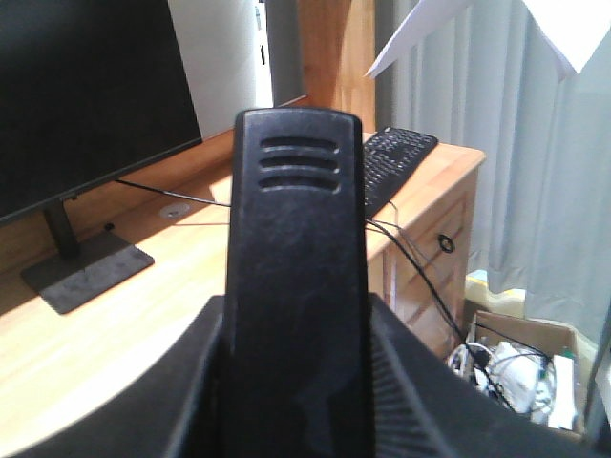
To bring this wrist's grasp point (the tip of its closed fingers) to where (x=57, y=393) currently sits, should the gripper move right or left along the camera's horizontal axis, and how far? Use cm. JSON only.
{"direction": "left", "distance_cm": 29.0}

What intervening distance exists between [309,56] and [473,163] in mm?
532

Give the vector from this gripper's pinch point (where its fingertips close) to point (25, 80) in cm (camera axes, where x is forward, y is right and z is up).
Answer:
(52.8, -35.7, 20.7)

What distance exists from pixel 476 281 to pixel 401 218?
1033 mm

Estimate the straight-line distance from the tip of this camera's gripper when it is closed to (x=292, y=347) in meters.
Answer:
0.019

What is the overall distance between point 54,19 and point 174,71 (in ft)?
0.636

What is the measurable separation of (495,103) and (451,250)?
60.8cm

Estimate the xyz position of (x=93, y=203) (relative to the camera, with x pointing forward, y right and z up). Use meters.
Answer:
(0.949, -0.390, 0.015)

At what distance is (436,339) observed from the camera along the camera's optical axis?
3.966 feet

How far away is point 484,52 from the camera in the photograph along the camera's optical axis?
1.370m

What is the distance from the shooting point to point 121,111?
752 mm

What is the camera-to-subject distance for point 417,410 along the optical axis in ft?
0.244

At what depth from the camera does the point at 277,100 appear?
1.859 m

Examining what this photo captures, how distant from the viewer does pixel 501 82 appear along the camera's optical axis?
1.367 m

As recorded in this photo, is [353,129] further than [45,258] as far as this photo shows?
No

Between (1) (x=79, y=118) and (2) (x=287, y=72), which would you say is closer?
(1) (x=79, y=118)

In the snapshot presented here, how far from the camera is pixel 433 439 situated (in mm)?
67

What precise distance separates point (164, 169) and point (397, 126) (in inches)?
36.68

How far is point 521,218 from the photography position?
4.977 ft

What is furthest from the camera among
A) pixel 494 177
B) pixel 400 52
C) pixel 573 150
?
pixel 494 177

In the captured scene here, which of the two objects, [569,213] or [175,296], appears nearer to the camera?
[175,296]

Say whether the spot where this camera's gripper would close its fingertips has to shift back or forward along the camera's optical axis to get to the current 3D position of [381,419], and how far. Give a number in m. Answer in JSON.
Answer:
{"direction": "back", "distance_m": 0.022}

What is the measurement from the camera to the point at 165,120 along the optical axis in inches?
31.87

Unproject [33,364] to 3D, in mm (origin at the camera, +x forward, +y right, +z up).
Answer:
(651, -346, -208)

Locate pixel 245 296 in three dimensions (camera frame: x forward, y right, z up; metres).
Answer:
(0.105, -0.010, -0.019)

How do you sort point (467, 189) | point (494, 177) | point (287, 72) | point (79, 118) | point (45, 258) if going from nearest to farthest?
1. point (79, 118)
2. point (45, 258)
3. point (467, 189)
4. point (494, 177)
5. point (287, 72)

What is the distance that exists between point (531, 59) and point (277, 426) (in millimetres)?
1432
